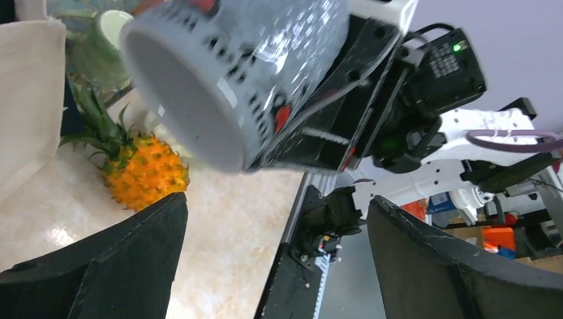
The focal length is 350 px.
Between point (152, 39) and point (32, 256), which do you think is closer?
point (152, 39)

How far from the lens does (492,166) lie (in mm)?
508

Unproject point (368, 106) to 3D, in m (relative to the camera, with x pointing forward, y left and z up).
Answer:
(0.226, -0.056, 0.034)

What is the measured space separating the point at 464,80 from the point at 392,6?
91 mm

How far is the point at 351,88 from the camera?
7.94 inches

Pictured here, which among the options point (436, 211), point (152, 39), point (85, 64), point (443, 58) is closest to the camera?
point (152, 39)

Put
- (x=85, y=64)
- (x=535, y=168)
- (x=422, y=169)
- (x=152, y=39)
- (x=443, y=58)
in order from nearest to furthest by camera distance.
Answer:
(x=152, y=39), (x=443, y=58), (x=535, y=168), (x=85, y=64), (x=422, y=169)

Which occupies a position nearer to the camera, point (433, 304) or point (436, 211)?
point (433, 304)

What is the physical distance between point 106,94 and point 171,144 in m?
0.132

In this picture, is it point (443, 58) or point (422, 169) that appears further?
point (422, 169)

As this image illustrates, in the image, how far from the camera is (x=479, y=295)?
0.068m

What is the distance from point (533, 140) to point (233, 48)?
1.519 ft

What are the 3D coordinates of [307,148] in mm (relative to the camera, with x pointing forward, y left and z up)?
(214, -16, 7)

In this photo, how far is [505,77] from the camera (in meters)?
0.755

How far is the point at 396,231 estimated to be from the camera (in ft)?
0.373

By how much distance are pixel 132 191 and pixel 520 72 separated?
0.786m

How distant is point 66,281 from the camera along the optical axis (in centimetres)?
6.3

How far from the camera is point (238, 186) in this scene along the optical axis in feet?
2.177

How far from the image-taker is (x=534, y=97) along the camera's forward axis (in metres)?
0.767

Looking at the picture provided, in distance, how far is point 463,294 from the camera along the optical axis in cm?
7.4

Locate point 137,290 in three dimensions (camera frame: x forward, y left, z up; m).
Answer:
(0.097, 0.040, -0.037)

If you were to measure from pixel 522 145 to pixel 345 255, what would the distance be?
483mm

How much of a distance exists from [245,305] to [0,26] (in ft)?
1.624
